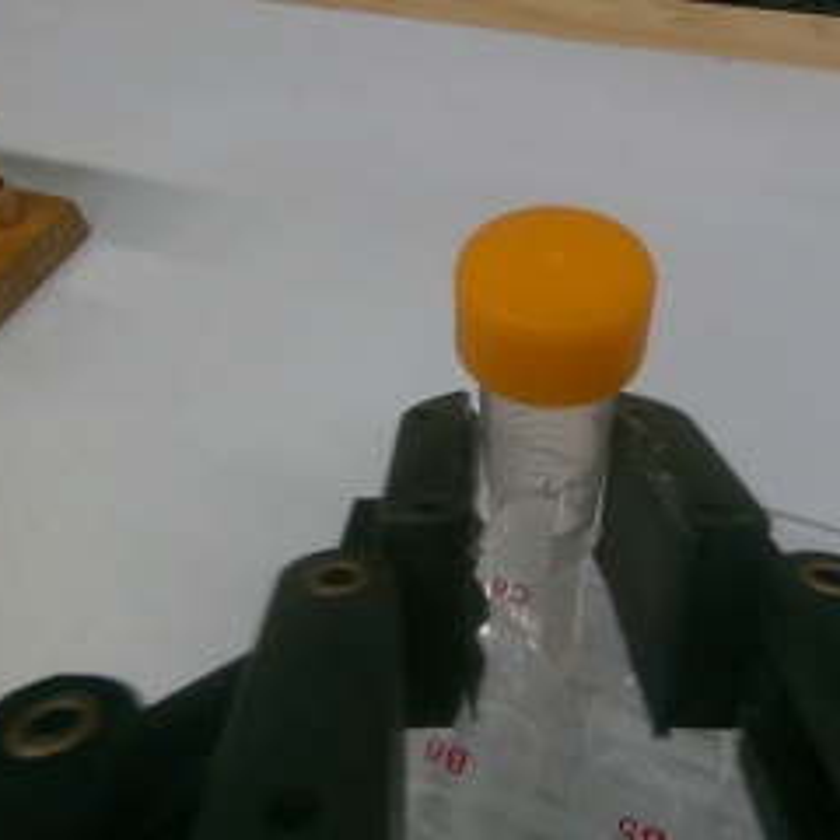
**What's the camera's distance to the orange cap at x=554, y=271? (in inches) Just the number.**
2.6

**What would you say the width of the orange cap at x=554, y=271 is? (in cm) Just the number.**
1.6

